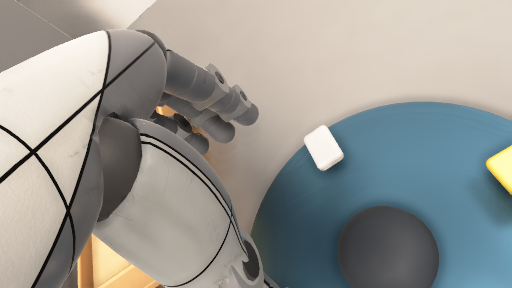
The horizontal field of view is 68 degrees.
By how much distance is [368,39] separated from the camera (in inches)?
12.06

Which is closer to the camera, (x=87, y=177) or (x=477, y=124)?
(x=87, y=177)

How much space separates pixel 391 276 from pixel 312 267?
0.181 ft

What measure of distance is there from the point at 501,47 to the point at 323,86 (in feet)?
0.408

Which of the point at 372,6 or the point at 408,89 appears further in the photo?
the point at 372,6

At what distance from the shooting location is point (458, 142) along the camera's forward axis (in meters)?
0.212

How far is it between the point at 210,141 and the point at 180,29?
189 mm

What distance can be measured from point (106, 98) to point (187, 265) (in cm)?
4.5

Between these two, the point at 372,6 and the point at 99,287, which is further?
the point at 372,6

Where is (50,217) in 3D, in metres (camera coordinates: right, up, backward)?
(-0.034, -0.012, -0.062)

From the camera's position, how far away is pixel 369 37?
0.307m

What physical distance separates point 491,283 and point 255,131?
0.680 feet

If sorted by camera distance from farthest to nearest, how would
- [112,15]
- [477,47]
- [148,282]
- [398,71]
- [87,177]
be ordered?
[112,15] → [148,282] → [398,71] → [477,47] → [87,177]

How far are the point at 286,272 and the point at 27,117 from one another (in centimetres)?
19.8

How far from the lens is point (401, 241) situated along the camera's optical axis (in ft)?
0.605

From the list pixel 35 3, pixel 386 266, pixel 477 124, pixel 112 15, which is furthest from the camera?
pixel 112 15

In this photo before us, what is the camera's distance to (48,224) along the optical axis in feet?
0.202

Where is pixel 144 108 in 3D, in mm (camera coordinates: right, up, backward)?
(-31, 10, -106)

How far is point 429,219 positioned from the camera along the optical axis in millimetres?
199

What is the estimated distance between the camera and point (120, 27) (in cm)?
92.6

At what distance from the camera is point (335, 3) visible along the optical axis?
1.127 ft

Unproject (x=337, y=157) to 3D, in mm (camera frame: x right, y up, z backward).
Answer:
(50, -8, -233)

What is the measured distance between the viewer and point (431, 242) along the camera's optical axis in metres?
0.188
